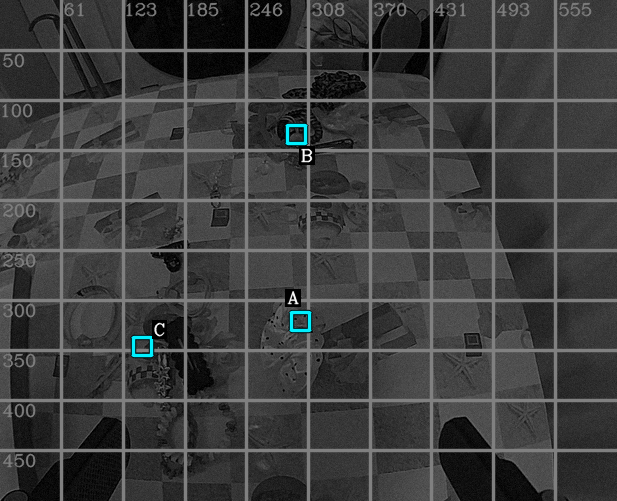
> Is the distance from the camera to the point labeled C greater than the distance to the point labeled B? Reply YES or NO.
NO
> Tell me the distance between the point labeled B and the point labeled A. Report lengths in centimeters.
roughly 26.7 centimeters
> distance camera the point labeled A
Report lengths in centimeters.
roughly 30.3 centimeters
